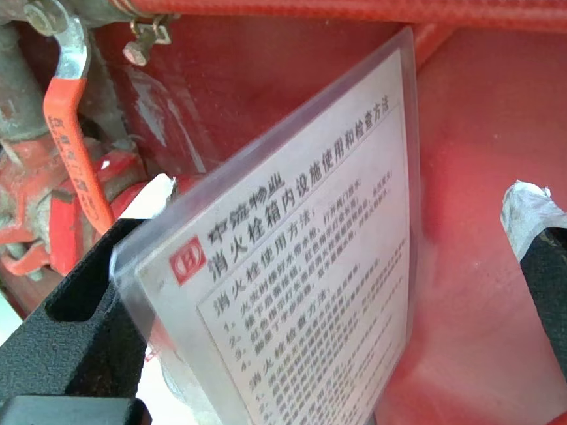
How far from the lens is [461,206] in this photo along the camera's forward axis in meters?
0.22

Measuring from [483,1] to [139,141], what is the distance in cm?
33.1

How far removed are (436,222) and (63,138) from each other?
0.19 meters

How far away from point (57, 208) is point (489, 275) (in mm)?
260

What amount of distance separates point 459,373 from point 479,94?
21.2 centimetres

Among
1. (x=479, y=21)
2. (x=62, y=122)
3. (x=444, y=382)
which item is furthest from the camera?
(x=444, y=382)

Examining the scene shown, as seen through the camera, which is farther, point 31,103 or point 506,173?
point 31,103

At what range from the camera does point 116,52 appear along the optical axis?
330 mm

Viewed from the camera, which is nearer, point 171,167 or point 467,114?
point 467,114

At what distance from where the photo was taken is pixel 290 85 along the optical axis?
24.7cm

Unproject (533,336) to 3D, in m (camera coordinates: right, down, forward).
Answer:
(0.149, 0.074, 0.240)

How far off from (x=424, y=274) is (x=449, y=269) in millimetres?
18

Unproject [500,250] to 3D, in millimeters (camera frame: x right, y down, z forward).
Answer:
(119, 21, 222)

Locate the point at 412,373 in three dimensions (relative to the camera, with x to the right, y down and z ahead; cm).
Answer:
(10.5, 13.0, 33.4)

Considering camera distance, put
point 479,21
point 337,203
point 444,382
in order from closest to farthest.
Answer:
1. point 479,21
2. point 337,203
3. point 444,382

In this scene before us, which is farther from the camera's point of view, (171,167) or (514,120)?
(171,167)

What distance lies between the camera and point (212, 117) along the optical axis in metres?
0.30

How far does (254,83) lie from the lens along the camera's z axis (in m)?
0.26

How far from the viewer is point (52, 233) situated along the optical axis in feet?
0.88

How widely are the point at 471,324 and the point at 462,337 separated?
17 millimetres

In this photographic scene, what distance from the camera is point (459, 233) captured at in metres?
0.23

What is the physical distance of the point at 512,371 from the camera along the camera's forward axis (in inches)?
10.46

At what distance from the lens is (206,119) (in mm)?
310
